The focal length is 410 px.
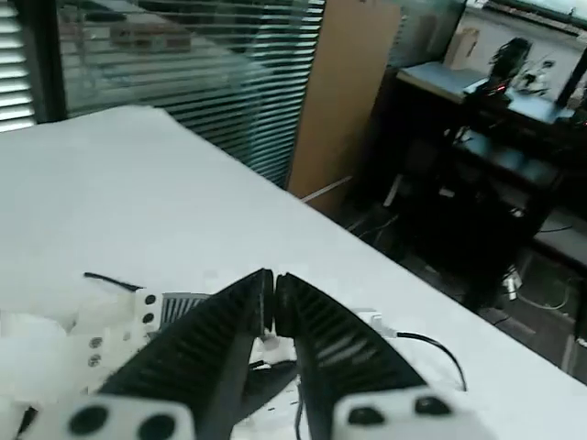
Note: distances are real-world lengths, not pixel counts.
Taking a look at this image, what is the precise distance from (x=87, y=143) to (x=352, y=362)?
1.998 ft

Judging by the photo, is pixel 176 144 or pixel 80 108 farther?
pixel 80 108

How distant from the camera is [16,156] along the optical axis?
0.539 meters

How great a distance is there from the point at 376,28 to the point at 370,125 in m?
0.440

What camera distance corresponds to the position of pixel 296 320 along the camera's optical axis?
106mm

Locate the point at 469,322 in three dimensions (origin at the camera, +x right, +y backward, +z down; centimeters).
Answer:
(19.3, -48.6, 11.9)

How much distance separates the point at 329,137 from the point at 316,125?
0.124m

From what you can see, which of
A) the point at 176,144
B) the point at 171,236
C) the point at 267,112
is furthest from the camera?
the point at 267,112

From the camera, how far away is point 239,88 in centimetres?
108.0

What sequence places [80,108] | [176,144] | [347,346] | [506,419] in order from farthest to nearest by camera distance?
1. [80,108]
2. [176,144]
3. [506,419]
4. [347,346]

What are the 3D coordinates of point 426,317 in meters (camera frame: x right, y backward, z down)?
(0.141, -0.477, 0.112)

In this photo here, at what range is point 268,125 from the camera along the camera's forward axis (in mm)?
1247

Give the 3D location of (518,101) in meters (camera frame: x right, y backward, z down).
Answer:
(0.755, -1.461, -0.419)

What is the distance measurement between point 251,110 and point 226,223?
2.317 feet

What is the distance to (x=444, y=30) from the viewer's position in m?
1.820

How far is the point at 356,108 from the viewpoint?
1.533 m

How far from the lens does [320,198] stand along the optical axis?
1687 mm

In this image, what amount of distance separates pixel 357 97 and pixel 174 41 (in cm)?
78.1

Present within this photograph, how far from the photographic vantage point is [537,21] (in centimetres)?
172.1

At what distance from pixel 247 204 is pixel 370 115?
1218mm

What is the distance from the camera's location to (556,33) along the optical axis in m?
1.690

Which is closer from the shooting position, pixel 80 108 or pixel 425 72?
pixel 80 108
